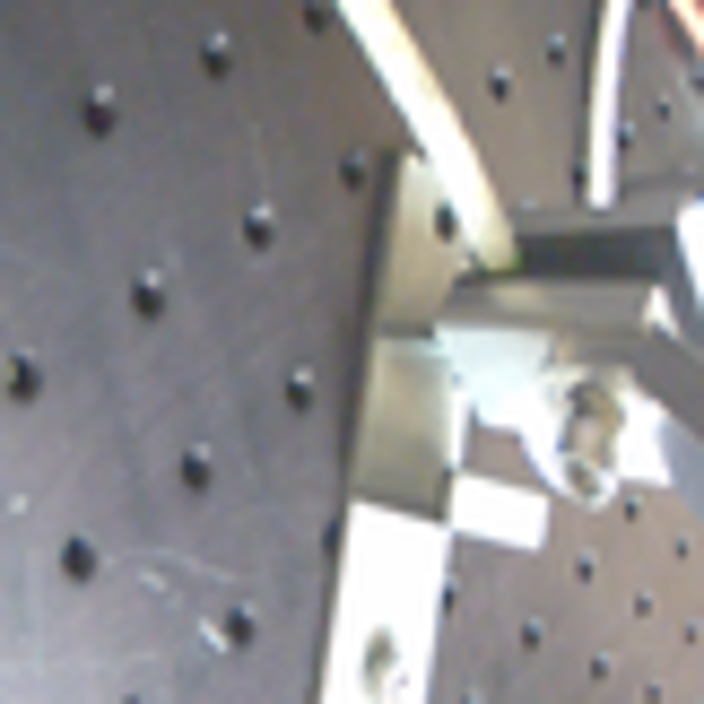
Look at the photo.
<question>Which is the more distant of the point at (464, 108) and the point at (499, 491)?</question>
<answer>the point at (464, 108)</answer>
<question>What is the direct line distance between the point at (464, 108) and the point at (247, 99) (cm)?</question>
<answer>around 5.8 centimeters</answer>
<question>For this image, determine the depth of the point at (221, 273). Measure in cm.</question>
<answer>around 15.7 centimeters</answer>
<question>For this image, determine the depth of the point at (247, 99). Measure in cm.</question>
<answer>around 16.0 centimeters</answer>
<question>does the point at (126, 126) sit further than 26 centimeters away from the lens
Write 1 for yes and 0 for no.</question>
<answer>0</answer>
<question>distance from the point at (134, 73) to the point at (82, 395) (cm)?</question>
<answer>around 4.1 centimeters</answer>
<question>Could you work out the distance between the point at (499, 491) and the point at (126, 126) (cm)?</question>
<answer>around 8.3 centimeters</answer>
<question>How far does the point at (82, 395) lie from the point of view of this shot (cm)?</question>
<answer>around 14.1 centimeters</answer>
